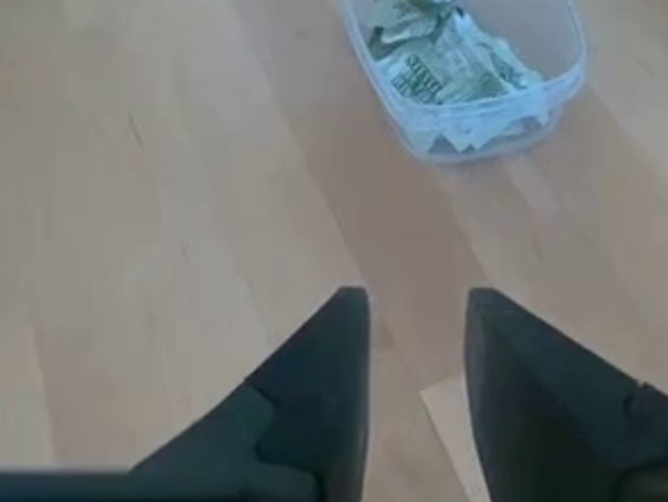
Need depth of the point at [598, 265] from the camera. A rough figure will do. ~30 cm
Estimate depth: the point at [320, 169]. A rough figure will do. ~35 cm
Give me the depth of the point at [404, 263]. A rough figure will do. ~32 cm
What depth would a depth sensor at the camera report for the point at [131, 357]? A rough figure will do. ~31 cm
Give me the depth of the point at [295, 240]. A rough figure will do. ~33 cm
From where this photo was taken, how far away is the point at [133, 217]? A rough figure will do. ~35 cm
